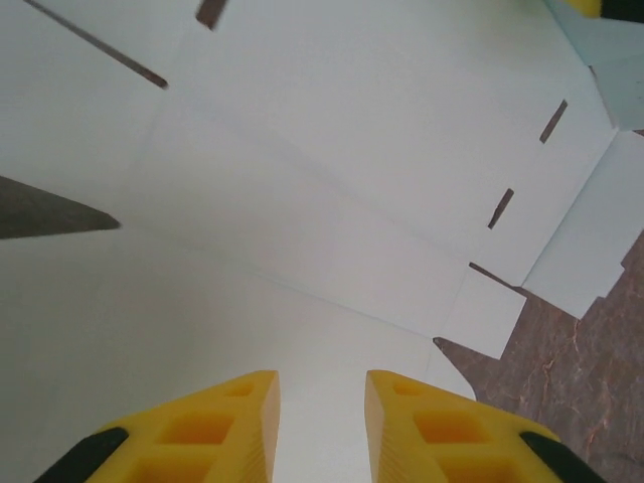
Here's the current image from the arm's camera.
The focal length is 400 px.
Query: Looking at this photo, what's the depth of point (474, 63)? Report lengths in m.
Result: That's 0.155 meters.
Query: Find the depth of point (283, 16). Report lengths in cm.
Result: 12.3 centimeters or so.
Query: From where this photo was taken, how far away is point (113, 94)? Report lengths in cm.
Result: About 11.2 centimeters from the camera.
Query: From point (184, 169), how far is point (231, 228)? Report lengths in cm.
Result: Looks like 2.5 centimeters.
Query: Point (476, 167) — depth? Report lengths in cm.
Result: Roughly 17.1 centimeters from the viewpoint.
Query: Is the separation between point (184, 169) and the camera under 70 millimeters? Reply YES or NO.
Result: NO
